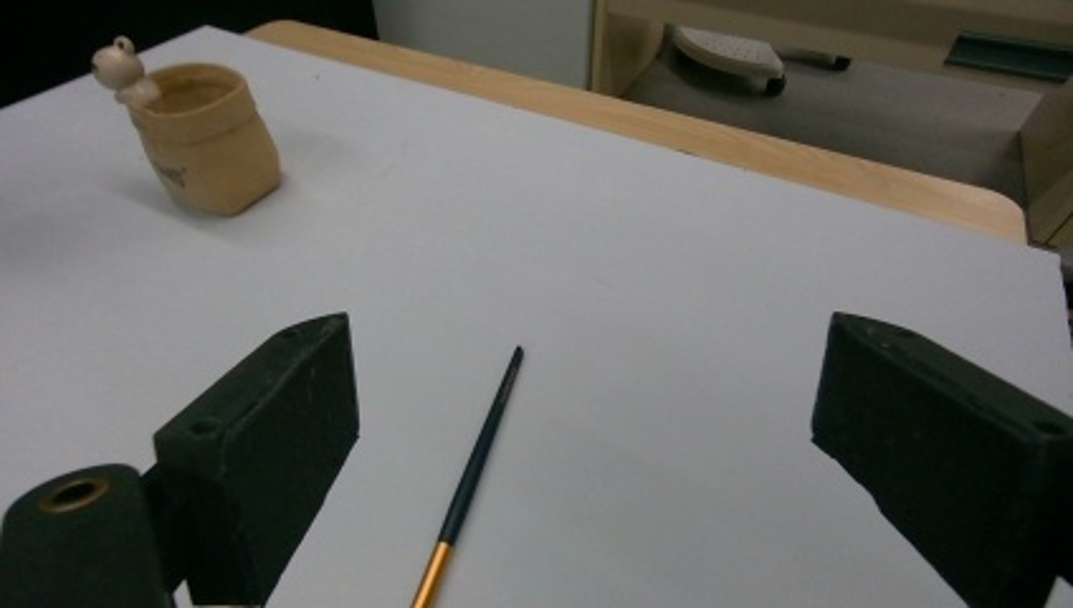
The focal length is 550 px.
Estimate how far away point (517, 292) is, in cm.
32.9
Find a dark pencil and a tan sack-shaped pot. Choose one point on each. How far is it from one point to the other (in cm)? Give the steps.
Dark pencil: at (471, 475), depth ~ 24.6 cm
Tan sack-shaped pot: at (206, 140), depth ~ 34.1 cm
Offset in the image plane ~ 25.2 cm
Depth offset = 34.1 - 24.6 = 9.5 cm
Straight-line distance = sqrt(offset in the image plane**2 + depth offset**2) = sqrt(25.2**2 + 9.5**2) = 26.9 cm
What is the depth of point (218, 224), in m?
0.37
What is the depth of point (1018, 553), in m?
0.06
